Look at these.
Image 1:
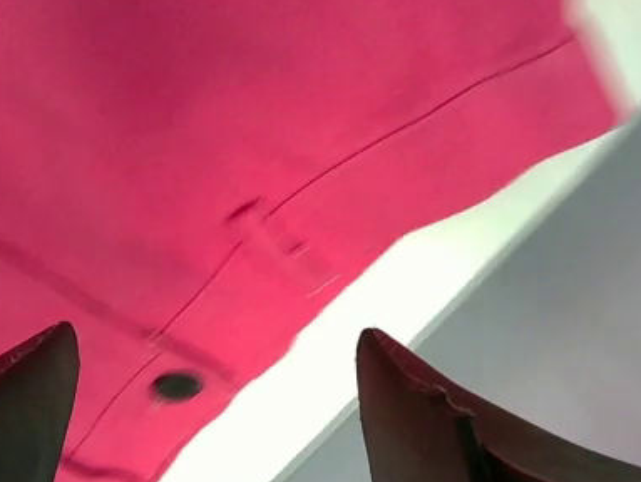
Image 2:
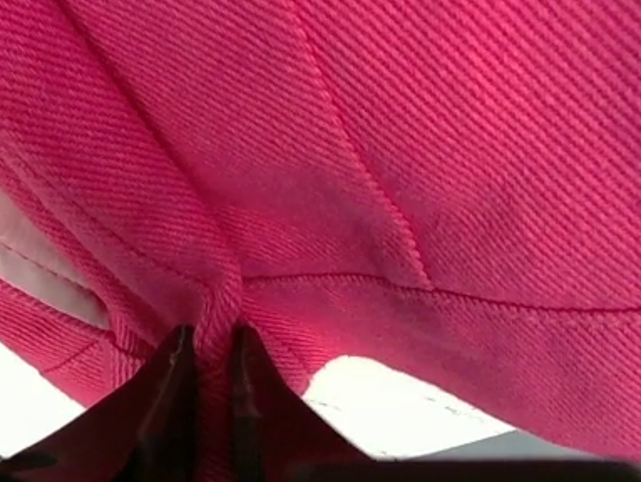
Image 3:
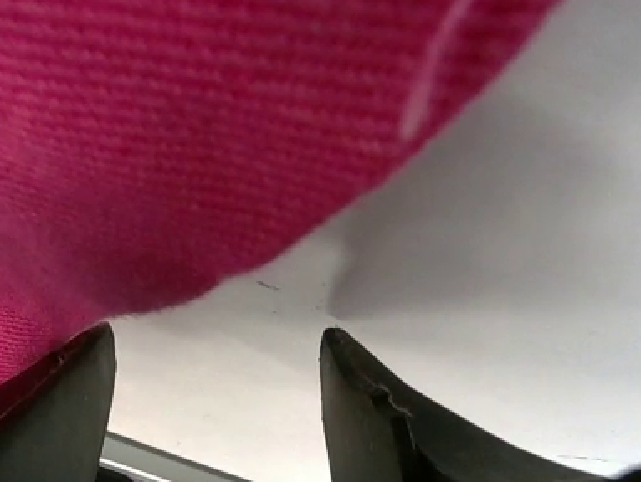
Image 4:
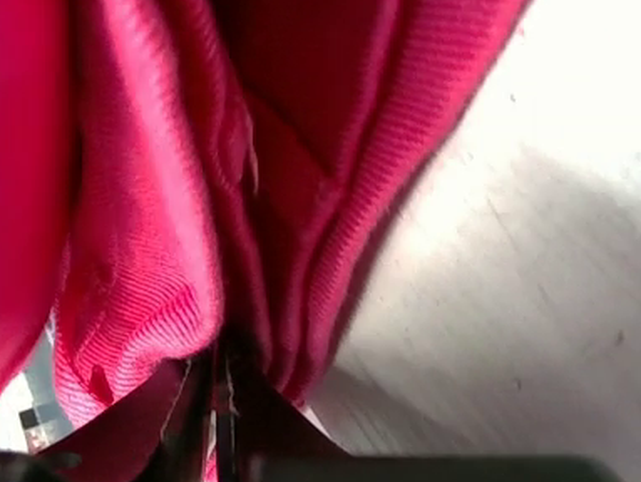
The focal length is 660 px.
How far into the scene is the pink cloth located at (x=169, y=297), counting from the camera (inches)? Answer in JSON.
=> {"value_in": 4.4}
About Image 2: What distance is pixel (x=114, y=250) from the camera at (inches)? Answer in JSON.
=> {"value_in": 5.3}
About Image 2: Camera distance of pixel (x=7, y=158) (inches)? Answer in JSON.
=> {"value_in": 4.9}
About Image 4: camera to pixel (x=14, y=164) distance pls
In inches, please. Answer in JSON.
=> {"value_in": 3.4}
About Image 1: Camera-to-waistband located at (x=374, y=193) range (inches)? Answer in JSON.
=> {"value_in": 10.3}
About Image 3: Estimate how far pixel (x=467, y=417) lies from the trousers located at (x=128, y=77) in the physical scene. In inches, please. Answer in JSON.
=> {"value_in": 5.7}
